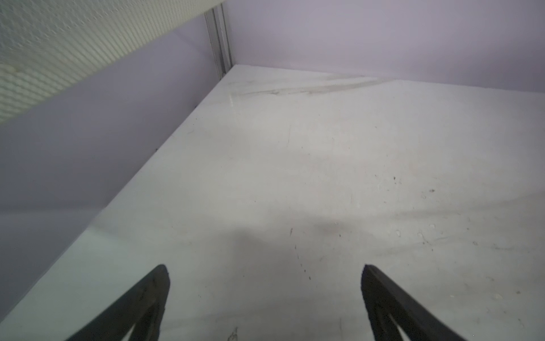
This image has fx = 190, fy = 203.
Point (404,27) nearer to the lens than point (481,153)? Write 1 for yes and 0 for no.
0
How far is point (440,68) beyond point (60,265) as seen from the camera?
roughly 158 millimetres
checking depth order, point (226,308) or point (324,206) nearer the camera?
point (226,308)
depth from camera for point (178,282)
roughly 159 millimetres
